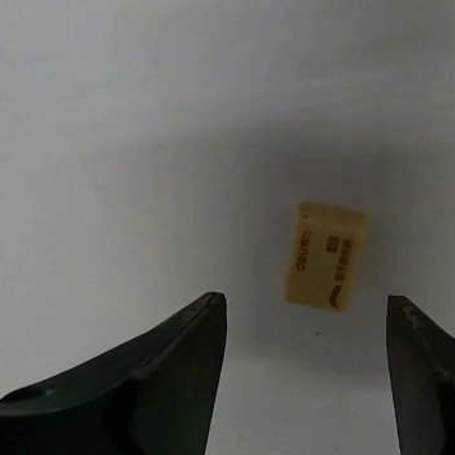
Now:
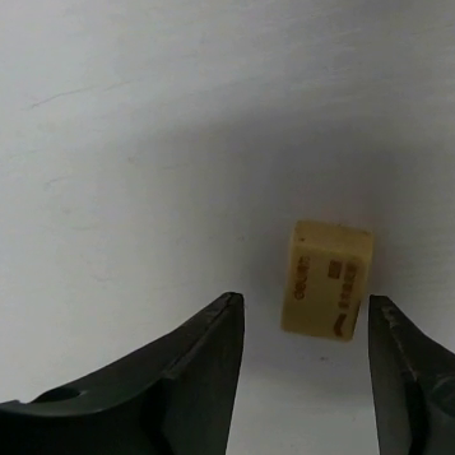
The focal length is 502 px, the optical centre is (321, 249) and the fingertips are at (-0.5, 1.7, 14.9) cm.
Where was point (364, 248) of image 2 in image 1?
[359, 226]
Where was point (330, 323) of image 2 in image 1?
[327, 293]
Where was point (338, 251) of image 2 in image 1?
[336, 228]
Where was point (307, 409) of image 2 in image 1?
[302, 385]
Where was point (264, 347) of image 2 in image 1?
[263, 323]
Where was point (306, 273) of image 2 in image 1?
[307, 247]
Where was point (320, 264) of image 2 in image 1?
[320, 239]
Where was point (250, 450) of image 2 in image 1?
[244, 426]
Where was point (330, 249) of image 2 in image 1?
[329, 225]
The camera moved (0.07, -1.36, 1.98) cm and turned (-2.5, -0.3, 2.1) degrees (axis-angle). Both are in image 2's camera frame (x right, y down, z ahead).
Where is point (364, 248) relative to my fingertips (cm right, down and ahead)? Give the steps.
Same point in image 1: (359, 226)
Lens distortion: small
Without the rotation = (359, 226) rotated by (2.5, 0.3, -2.1) degrees = (360, 203)
Disparity in y = 203 - 248 = -45 px
Pixels from centre = 203 - 249 = -46 px
Depth = (focal length · move down - pixels from centre · move ahead) / disparity = (502 · (-1.36) - (-46) · 1.98) / (-45) = (-682.72 - (-91.08)) / (-45) = -591.64 / (-45) = 13.1 cm
Right of the camera = (x - centre x) · depth / focal length = (364 - 321) · 13.1 / 502 = 1.1 cm
Down from the camera = (y - centre y) · depth / focal length = (248 - 249) · 13.1 / 502 = 0.0 cm
From the fingertips = (right, down, depth) - fingertips = (1.1, 0.0, 13.1) - (-0.5, 1.7, 14.9) = (1.6, -1.7, -1.8) cm
Between the fingers? no
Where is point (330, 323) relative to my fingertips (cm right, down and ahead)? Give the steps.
Same point in image 1: (327, 293)
Lens distortion: small
Without the rotation = (327, 293) rotated by (2.5, 0.3, -2.1) degrees = (331, 271)
Disparity in y = 271 - 323 = -52 px
Pixels from centre = 271 - 249 = 22 px
Depth = (focal length · move down - pixels from centre · move ahead) / disparity = (502 · (-1.36) - 22 · 1.98) / (-52) = (-682.72 - 43.56) / (-52) = -726.28 / (-52) = 14.0 cm
Right of the camera = (x - centre x) · depth / focal length = (330 - 321) · 14.0 / 502 = 0.3 cm
Down from the camera = (y - centre y) · depth / focal length = (323 - 249) · 14.0 / 502 = 2.1 cm
From the fingertips = (right, down, depth) - fingertips = (0.3, 2.1, 14.0) - (-0.5, 1.7, 14.9) = (0.8, 0.4, -0.9) cm
Between the fingers? yes
